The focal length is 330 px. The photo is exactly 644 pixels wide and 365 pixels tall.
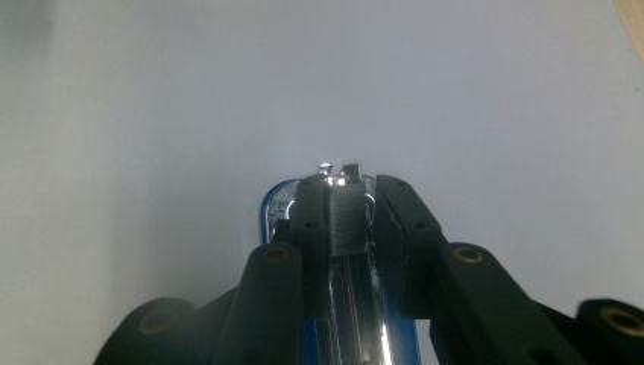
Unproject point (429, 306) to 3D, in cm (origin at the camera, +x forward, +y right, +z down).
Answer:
(7.1, 2.3, 2.7)

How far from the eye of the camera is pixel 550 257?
0.152m

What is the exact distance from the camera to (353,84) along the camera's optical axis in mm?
173

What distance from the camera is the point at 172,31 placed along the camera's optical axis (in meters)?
0.173

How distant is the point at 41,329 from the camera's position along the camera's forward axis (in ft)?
0.406

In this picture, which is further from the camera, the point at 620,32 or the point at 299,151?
the point at 620,32

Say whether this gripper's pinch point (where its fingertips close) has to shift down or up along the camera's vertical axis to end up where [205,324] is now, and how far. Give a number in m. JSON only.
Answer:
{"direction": "down", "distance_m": 0.018}

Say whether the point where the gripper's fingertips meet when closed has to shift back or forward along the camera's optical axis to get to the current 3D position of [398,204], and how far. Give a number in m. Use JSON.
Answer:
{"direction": "back", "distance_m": 0.033}

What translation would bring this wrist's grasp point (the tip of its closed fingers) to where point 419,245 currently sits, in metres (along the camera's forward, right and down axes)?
(-0.043, 0.012, 0.007)

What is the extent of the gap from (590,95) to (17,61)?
0.300 meters

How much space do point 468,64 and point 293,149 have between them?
11.2cm

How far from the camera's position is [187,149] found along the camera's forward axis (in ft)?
0.500

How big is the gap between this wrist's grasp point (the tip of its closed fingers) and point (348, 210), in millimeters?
23

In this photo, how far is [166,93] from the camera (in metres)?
0.161

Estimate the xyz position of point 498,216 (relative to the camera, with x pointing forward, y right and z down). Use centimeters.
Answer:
(15.6, 8.4, 1.7)

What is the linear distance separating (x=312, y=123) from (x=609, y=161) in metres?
0.157

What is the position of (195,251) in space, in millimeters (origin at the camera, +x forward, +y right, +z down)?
(138, -53, 29)

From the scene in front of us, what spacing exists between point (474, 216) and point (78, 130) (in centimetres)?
18.8

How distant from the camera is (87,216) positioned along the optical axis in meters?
0.139

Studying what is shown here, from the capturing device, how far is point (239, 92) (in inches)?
6.49

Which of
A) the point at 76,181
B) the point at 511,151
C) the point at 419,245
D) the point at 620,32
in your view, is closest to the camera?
the point at 419,245

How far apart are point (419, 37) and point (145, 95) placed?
0.493ft

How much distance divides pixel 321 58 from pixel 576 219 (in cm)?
15.1

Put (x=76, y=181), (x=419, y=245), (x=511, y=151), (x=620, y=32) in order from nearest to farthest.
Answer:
(x=419, y=245)
(x=76, y=181)
(x=511, y=151)
(x=620, y=32)

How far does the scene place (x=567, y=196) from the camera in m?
0.163

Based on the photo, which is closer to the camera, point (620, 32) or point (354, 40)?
point (354, 40)

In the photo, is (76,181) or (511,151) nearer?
(76,181)
